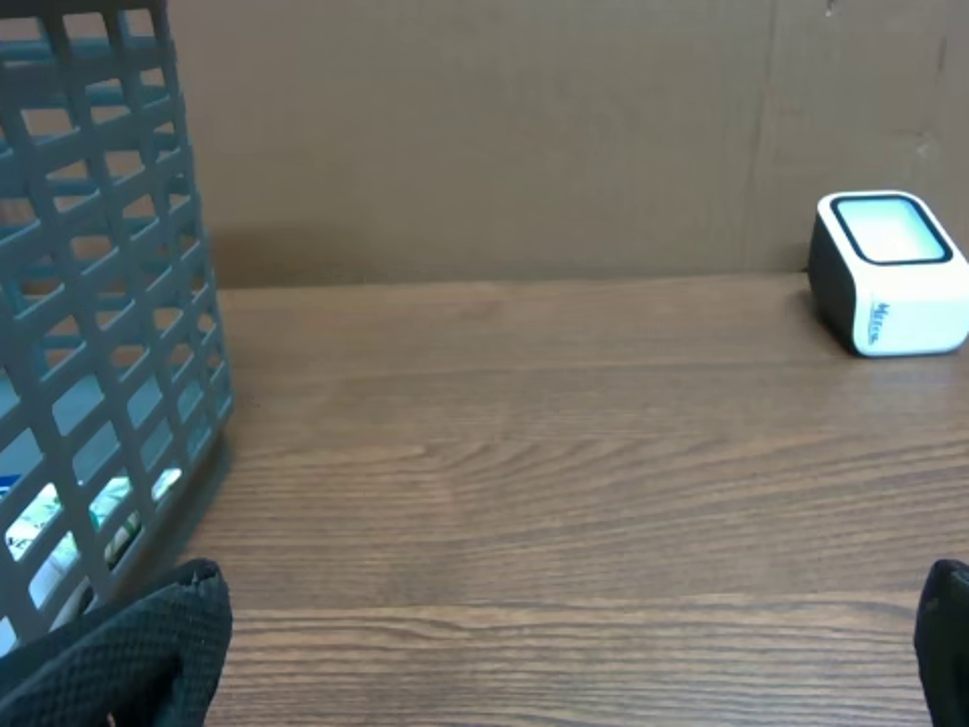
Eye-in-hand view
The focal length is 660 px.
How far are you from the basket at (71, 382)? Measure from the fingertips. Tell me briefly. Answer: My estimate: 21.7 centimeters.
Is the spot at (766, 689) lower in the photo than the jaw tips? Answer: Yes.
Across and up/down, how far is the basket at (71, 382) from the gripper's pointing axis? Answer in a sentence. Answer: Move the gripper 17.1 centimeters to the left and 3.3 centimeters down.
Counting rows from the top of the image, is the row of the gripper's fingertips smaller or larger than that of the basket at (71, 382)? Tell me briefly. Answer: The row number is larger for the gripper's fingertips.
